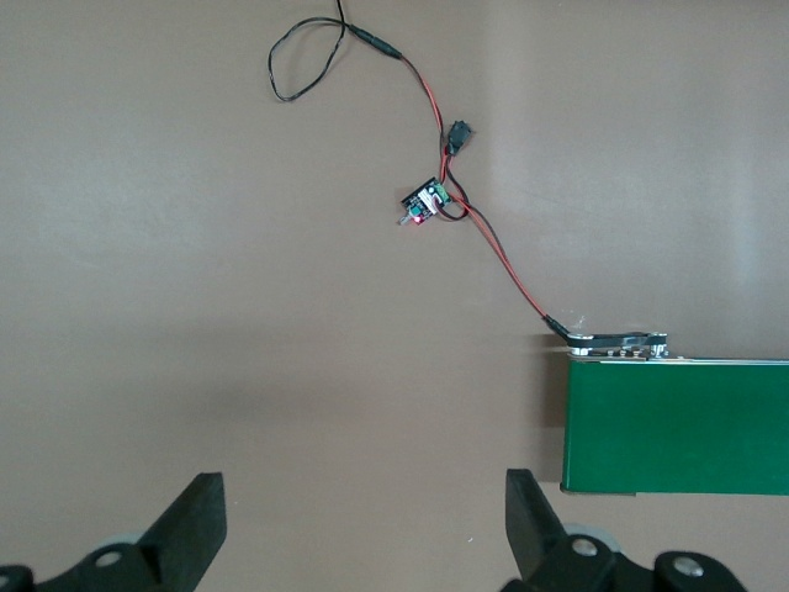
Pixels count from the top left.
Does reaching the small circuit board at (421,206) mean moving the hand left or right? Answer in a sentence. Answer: The side of the gripper that the small circuit board at (421,206) is on is the right.
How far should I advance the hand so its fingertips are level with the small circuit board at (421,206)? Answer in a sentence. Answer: The forward distance from the fingertips along the tool axis to the small circuit board at (421,206) is 41.3cm.
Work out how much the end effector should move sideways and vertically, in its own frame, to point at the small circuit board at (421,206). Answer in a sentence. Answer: The in-plane displacement from the gripper axis to the small circuit board at (421,206) amounts to 3.6cm right and 13.8cm up.
